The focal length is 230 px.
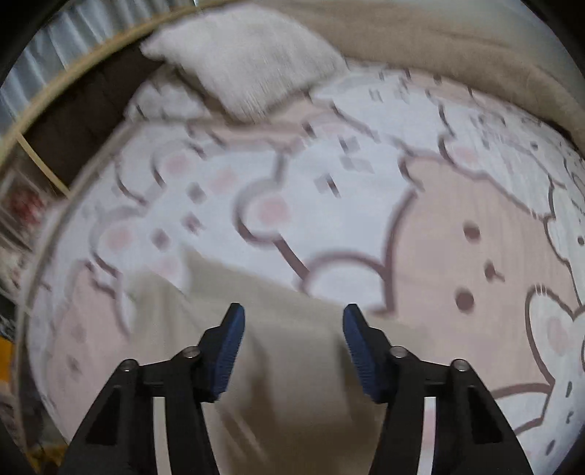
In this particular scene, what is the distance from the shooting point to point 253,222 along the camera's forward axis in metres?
0.26

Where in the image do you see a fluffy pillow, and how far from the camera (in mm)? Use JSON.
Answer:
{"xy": [249, 62], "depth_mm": 297}

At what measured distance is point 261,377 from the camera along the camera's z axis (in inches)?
6.72

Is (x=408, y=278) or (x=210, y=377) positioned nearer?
(x=210, y=377)

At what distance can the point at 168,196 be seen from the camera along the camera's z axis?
0.30 metres

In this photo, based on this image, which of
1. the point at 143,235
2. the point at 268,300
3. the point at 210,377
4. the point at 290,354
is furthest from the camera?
the point at 143,235

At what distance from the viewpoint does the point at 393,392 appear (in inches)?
2.44

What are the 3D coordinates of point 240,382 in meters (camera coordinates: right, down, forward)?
(-0.048, 0.117, 0.170)

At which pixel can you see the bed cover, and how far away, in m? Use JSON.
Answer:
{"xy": [366, 205], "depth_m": 0.241}

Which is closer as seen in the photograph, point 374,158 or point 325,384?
point 325,384

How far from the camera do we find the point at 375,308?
0.607 ft

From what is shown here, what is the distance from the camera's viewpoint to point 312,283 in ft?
0.68

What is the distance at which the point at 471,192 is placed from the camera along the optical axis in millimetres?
223

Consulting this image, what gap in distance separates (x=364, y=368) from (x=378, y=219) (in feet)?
0.58

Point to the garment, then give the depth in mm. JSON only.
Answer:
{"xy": [278, 365], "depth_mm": 174}

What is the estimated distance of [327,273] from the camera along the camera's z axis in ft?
0.69

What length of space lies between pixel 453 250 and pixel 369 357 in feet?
0.60

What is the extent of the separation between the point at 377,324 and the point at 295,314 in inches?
2.89

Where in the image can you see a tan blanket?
(439, 48)

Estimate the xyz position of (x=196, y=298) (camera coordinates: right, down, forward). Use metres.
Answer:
(-0.103, 0.051, 0.217)

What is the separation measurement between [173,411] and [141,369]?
1.19 inches
